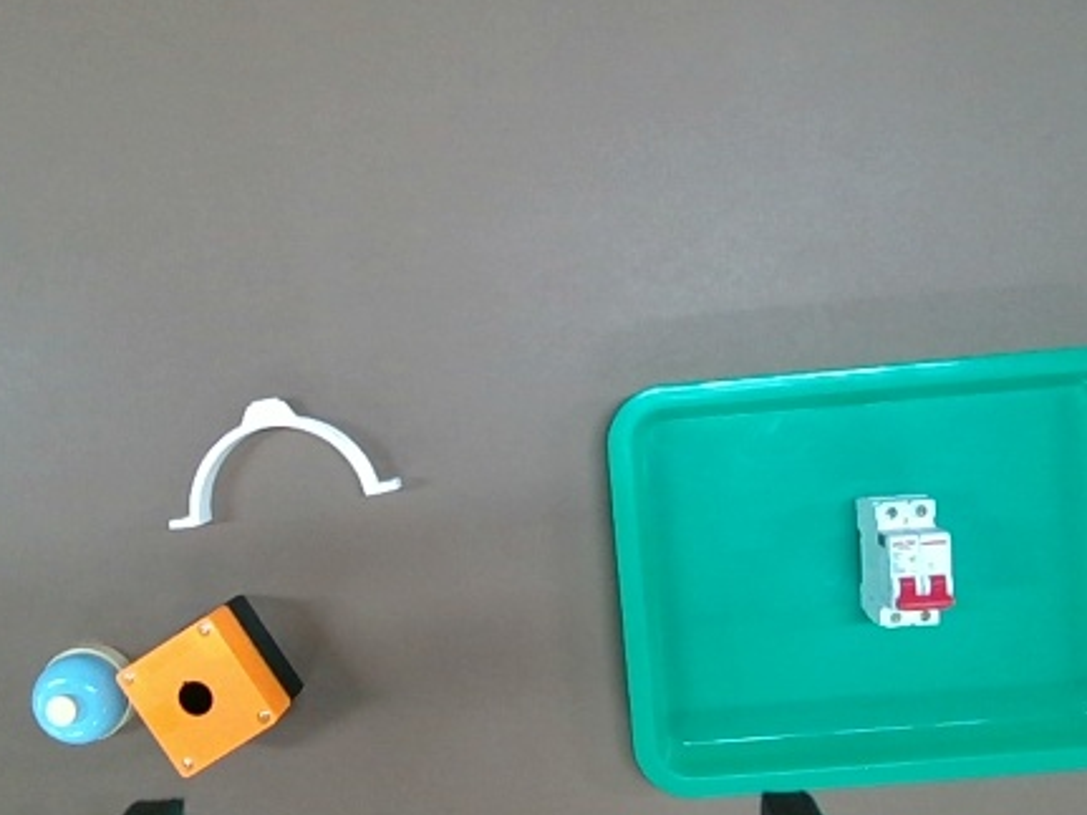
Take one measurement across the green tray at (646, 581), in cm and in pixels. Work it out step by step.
Actual span ≈ 26.1 cm
Edge pixels: (876, 370), (910, 779)
Apparent span = sqrt((910 - 876)^2 + (779 - 370)^2) = 410 px
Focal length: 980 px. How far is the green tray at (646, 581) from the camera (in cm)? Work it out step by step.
Distance = focal length * actual span / apparent span = 980 * 26.1 / 410 = 62.4 cm
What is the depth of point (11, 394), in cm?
64.4
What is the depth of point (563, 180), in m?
0.614
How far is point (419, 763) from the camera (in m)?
0.656
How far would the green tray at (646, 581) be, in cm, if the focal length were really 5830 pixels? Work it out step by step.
Distance = focal length * actual span / apparent span = 5830 * 26.1 / 410 = 371.1 cm
